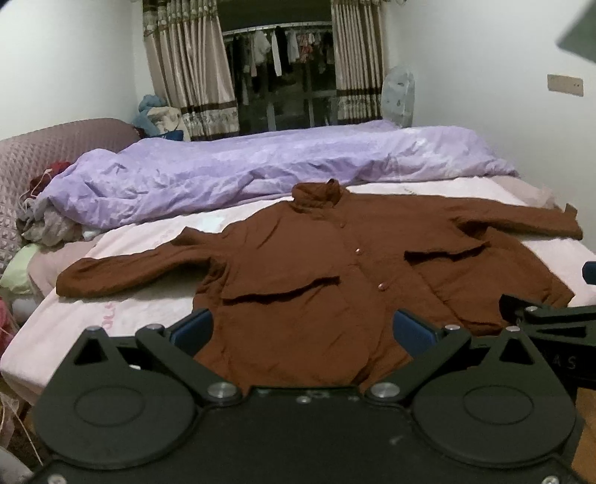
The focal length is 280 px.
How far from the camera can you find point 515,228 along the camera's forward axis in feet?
1.695

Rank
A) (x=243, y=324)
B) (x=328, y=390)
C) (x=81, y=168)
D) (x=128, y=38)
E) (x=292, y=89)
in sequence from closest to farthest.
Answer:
(x=328, y=390) < (x=243, y=324) < (x=81, y=168) < (x=128, y=38) < (x=292, y=89)

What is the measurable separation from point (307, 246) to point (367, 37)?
287.0 centimetres

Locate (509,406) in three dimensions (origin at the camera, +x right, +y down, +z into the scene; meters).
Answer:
(0.047, 0.038, 0.043)

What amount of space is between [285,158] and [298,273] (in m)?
0.662

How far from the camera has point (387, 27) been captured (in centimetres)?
231.0

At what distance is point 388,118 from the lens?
2.599m

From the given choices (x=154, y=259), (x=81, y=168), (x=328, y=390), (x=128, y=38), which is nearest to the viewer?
(x=328, y=390)

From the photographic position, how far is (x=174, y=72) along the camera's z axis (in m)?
2.201

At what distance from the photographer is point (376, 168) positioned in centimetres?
85.7

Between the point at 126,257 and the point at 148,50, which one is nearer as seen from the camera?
the point at 126,257

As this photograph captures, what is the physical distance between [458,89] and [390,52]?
1.206 m

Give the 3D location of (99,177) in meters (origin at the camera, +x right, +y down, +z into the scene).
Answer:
(-0.824, -0.259, 0.865)

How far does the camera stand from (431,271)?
0.417 metres

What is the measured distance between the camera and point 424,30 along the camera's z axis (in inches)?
70.66

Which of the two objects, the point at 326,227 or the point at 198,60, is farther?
the point at 198,60

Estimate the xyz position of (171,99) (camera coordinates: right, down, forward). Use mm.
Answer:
(-1401, -1478, 2372)

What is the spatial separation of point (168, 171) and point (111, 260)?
22.79 inches

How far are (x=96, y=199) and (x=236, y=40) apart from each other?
2.949 m

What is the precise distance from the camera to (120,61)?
1.900 m

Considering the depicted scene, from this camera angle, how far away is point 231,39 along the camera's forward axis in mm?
2639

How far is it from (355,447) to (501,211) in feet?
2.325

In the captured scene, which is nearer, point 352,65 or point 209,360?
point 209,360
